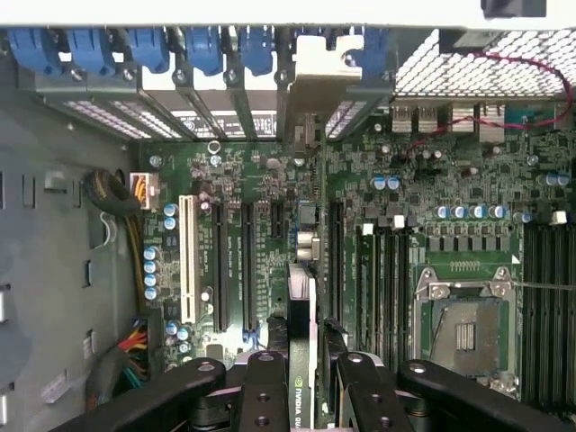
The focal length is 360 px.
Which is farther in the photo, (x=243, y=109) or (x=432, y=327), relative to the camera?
(x=432, y=327)

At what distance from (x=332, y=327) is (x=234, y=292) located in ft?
0.389

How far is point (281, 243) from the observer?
0.824 ft

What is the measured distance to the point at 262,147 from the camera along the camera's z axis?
0.819 ft

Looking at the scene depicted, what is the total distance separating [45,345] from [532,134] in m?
0.321

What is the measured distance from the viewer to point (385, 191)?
0.252 meters

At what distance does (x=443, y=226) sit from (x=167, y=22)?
0.221 meters

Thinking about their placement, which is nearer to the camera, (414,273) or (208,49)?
(208,49)

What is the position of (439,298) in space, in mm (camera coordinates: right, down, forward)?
(109, 56, 251)

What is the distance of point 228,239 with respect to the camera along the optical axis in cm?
24.9

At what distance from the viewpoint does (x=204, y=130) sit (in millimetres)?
218

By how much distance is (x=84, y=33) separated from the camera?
122mm

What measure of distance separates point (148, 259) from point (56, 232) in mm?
83

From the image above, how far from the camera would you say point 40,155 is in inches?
6.03

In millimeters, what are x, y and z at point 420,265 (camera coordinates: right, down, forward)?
(96, 33, 254)

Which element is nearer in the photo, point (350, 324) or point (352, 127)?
point (352, 127)

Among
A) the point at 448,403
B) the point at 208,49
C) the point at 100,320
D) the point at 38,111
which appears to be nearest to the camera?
the point at 448,403

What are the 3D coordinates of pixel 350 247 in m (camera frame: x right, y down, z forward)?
(0.045, 0.020, 0.252)

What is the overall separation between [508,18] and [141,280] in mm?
241

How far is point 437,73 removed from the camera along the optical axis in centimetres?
17.7

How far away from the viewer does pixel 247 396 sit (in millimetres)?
84

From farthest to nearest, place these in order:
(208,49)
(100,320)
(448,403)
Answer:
(100,320) > (208,49) > (448,403)

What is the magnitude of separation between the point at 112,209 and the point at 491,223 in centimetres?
25.1
